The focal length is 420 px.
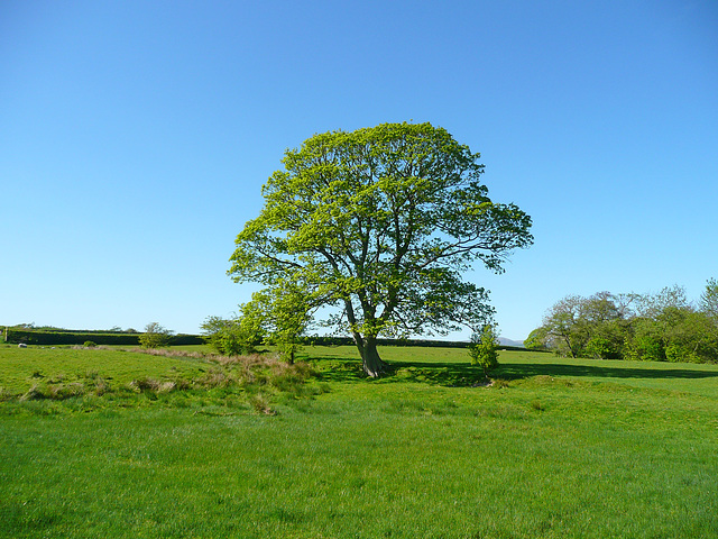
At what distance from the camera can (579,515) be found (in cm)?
728

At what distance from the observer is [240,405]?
19531 mm

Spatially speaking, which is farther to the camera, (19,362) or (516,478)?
(19,362)

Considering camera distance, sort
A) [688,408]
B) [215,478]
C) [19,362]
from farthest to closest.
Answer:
1. [19,362]
2. [688,408]
3. [215,478]

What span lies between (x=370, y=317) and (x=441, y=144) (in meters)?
13.8

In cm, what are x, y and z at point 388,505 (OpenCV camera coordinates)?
(53, 423, 758)

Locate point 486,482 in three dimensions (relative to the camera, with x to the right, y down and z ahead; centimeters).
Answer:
(269, 449, 893)

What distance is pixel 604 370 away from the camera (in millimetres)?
36000

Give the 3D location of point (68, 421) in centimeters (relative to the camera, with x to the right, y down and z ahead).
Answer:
(-1023, 536, 1492)

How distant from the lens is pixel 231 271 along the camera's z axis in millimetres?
32375

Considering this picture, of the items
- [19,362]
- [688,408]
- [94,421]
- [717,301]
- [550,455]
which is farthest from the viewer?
[717,301]

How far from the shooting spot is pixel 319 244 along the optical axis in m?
29.6

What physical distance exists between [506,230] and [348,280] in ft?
40.4

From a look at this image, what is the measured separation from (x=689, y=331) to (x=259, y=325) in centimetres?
6184

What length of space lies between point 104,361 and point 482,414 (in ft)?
89.5

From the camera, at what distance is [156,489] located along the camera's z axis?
7973mm

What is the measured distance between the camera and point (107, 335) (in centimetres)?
7075

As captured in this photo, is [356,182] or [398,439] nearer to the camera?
[398,439]

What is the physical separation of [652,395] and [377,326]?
612 inches

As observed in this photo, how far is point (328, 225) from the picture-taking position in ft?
97.0

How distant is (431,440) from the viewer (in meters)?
13.0

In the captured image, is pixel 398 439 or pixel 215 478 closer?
pixel 215 478

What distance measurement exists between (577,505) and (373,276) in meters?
21.3
